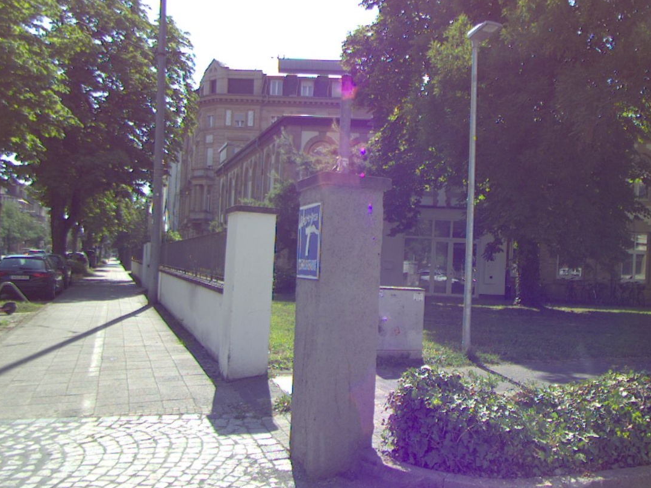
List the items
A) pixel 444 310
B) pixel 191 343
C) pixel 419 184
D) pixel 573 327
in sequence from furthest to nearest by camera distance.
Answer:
pixel 419 184
pixel 444 310
pixel 573 327
pixel 191 343

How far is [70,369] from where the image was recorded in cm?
742

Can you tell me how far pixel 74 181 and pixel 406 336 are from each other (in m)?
22.6

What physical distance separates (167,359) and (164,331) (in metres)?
3.03

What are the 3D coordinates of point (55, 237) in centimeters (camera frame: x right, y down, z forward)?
(-1397, -32, 3227)

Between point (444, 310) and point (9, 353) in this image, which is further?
point (444, 310)

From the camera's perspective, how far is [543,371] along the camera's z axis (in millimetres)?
7448

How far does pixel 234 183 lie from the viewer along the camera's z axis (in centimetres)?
4141

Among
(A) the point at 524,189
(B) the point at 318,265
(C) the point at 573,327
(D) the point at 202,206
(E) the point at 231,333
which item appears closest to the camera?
(B) the point at 318,265

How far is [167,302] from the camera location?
14090 millimetres

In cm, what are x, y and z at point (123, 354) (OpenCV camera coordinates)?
(-277, 147, 846)

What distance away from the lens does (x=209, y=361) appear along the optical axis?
776 cm

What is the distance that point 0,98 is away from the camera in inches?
563

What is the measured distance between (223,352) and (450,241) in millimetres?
22565

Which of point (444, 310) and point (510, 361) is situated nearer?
point (510, 361)

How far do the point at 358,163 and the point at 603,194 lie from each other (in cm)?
864

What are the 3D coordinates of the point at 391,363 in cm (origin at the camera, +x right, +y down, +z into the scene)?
(90, 155, 788)

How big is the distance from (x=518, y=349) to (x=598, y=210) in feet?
27.8

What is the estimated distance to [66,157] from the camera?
29181 mm

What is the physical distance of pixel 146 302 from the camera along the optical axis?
17087 millimetres

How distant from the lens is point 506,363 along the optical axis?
790 cm

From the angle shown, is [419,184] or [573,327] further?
[419,184]

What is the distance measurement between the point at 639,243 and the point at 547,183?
15.8 meters
